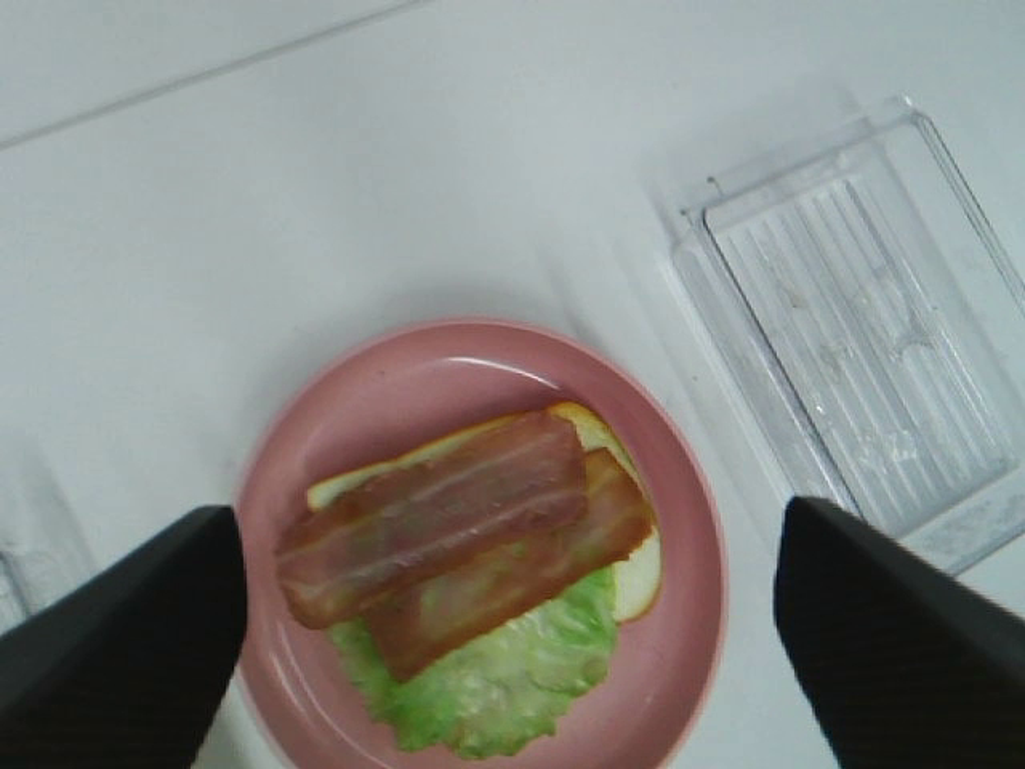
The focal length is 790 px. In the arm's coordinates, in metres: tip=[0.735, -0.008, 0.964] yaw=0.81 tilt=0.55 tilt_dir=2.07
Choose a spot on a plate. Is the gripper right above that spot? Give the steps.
Plate: at (422, 383)
Going straight down, the gripper lands at: (403, 506)
Offset right in the picture ≈ 0.008 m
Offset up in the picture ≈ 0.054 m
Picture right, in the arm's axes = (cos(yaw), sin(yaw)) = (cos(0.81), sin(0.81)) = (0.689, 0.724)
Picture up, in the arm's axes = (-sin(yaw), cos(yaw)) = (-0.724, 0.689)
Move = offset right * picture right + offset up * picture up = 0.008 * (0.689, 0.724) + 0.054 * (-0.724, 0.689) = (-0.034, 0.043) m
New position = tip + move = (0.735, -0.008) + (-0.034, 0.043) = (0.701, 0.035) m
Length of the move = sqrt((-0.034)^2 + 0.043^2) = 0.055 m
Lined up (within 0.02 m)? 0.055 >= 0.02, so no
